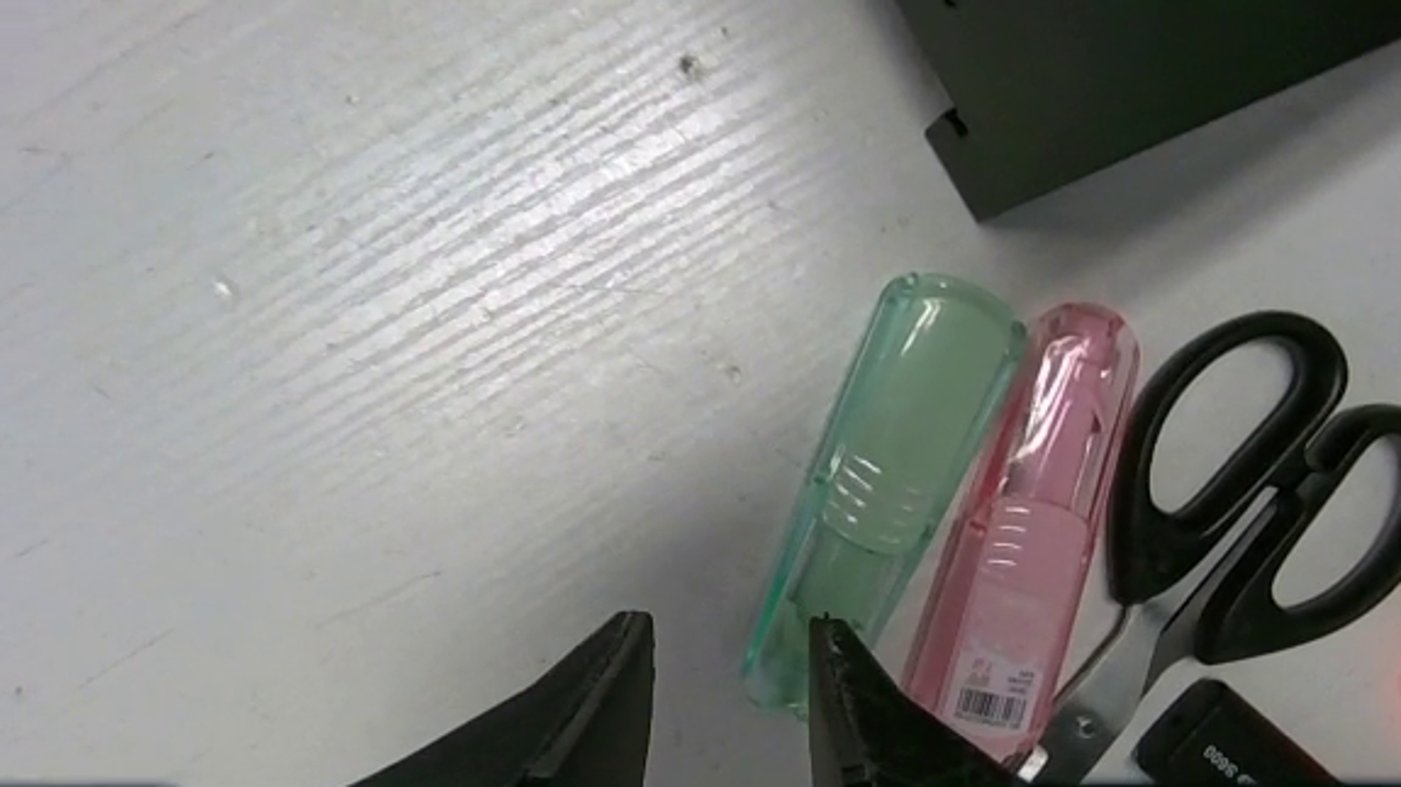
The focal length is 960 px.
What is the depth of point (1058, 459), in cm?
17.3
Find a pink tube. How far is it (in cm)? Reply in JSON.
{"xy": [1024, 532], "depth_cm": 17.4}
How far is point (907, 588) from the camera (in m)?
0.186
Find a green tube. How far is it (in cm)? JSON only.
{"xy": [883, 486], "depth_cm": 17.1}
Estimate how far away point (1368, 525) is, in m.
0.192
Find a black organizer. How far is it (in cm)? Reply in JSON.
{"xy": [1170, 47], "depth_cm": 9.9}
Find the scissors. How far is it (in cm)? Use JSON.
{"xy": [1265, 510], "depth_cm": 18.4}
